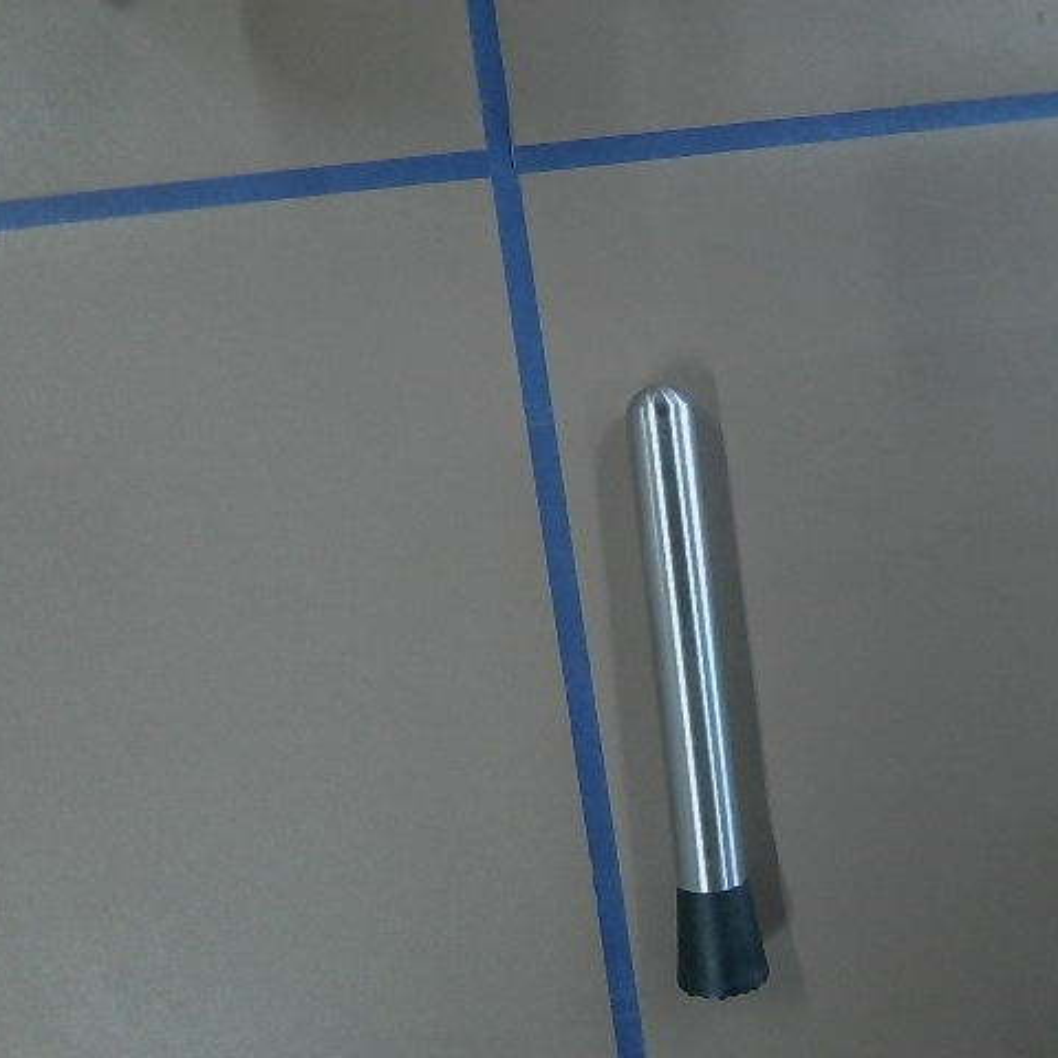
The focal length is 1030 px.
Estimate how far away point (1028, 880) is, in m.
0.384
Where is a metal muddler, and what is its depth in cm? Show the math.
Position in the image: (724, 964)
Opposite edges: (647, 390), (725, 998)
Size in pixels = √((725 - 647)² + (998 - 390)²) = 613 px
Physical size ≈ 21.0 cm
Distance from the camera = focal length × physical size / size in pixels = 1030 × 21.0 / 613 = 35.3 cm
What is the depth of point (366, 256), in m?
0.357
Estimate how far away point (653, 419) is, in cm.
35.5
